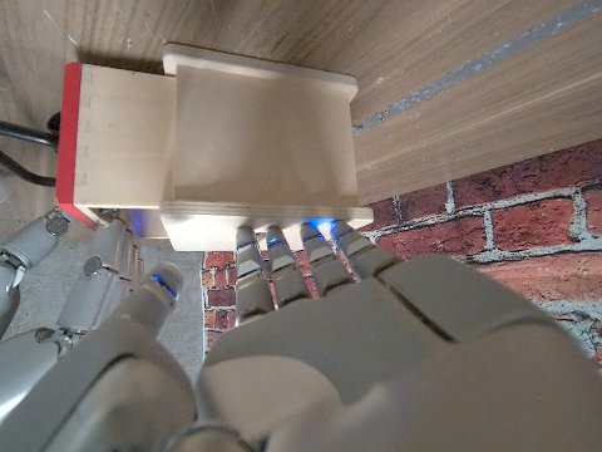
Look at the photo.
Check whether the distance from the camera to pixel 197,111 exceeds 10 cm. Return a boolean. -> true
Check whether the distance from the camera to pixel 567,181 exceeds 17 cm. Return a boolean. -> true
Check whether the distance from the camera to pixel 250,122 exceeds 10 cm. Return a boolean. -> true
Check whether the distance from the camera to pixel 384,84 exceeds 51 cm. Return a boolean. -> false
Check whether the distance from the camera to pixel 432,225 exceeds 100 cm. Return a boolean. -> false
